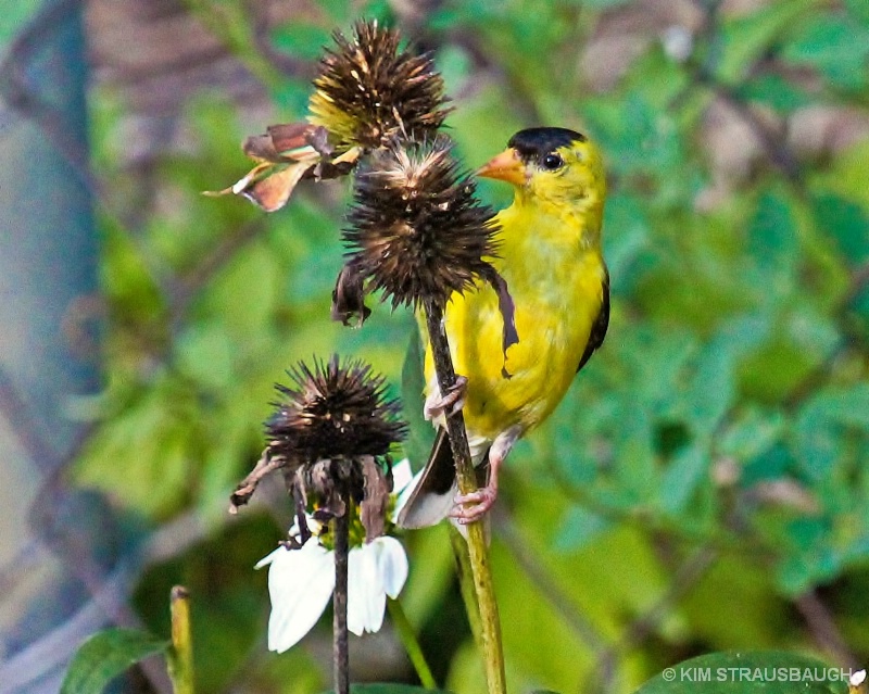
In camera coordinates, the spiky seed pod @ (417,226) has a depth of 0.425m.
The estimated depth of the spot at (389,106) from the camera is 0.428m.
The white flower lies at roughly 0.485m from the camera.
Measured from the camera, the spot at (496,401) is 0.632m away.
